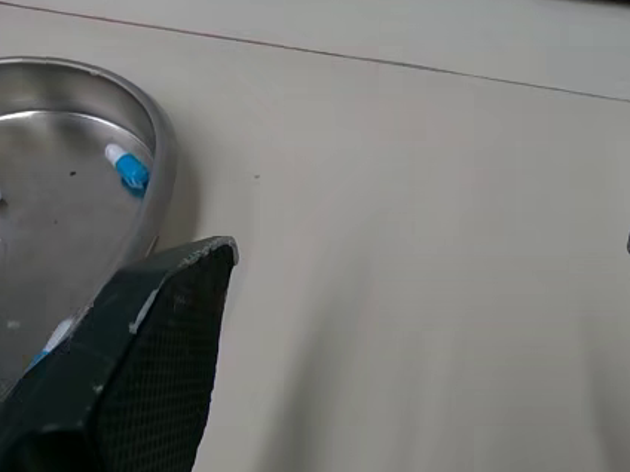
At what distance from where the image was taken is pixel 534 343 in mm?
158

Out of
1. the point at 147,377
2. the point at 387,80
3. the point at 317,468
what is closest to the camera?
the point at 147,377

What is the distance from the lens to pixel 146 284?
2.97 inches

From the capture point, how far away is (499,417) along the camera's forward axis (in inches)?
5.71

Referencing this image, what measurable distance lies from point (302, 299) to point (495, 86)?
5.34 inches

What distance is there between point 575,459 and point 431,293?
0.192 ft

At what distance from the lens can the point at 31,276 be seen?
185mm

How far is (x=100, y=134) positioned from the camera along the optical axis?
0.218 meters

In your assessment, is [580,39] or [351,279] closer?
[351,279]

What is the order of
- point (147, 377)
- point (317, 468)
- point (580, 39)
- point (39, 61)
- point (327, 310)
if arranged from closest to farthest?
point (147, 377)
point (317, 468)
point (327, 310)
point (39, 61)
point (580, 39)

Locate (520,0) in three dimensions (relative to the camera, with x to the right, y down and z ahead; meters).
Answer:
(0.109, -0.126, 0.295)

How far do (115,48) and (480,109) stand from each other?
6.38 inches

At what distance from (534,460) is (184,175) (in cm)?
14.2

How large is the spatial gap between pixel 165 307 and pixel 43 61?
182 mm

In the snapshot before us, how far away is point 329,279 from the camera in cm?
17.5

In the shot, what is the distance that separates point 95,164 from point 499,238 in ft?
0.469

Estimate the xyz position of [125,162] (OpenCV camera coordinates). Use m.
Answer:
(-0.064, -0.025, 0.205)

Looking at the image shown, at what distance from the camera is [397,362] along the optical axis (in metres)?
0.156

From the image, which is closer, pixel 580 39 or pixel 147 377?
pixel 147 377

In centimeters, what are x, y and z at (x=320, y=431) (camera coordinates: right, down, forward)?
(0.1, 4.8, 14.5)

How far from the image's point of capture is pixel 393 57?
258 mm

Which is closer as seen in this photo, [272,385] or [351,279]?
[272,385]

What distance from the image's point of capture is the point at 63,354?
66 millimetres
